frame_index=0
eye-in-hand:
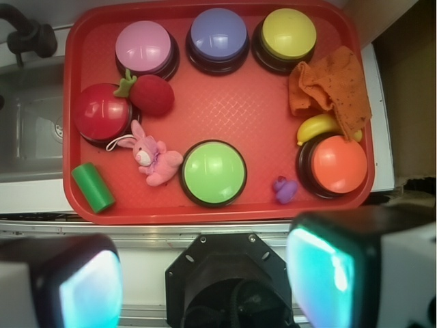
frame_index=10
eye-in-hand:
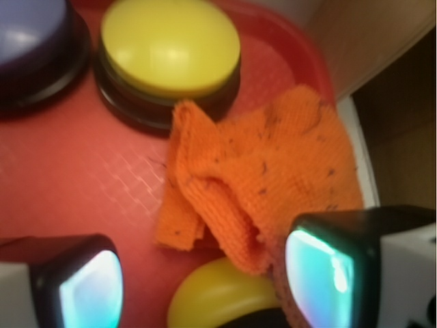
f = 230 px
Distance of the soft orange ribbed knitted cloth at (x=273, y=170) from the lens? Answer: 8.6 centimetres.
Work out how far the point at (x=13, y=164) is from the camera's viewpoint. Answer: 10.6 centimetres.
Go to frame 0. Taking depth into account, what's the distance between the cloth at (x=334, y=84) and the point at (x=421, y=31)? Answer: 15.1 centimetres.
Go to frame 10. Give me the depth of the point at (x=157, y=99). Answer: 10.8 centimetres.
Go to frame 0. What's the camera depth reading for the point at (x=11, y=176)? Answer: 31.2 centimetres.
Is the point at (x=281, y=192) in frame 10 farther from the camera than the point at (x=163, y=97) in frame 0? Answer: Nope.
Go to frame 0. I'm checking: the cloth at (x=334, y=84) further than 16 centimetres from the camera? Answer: Yep.
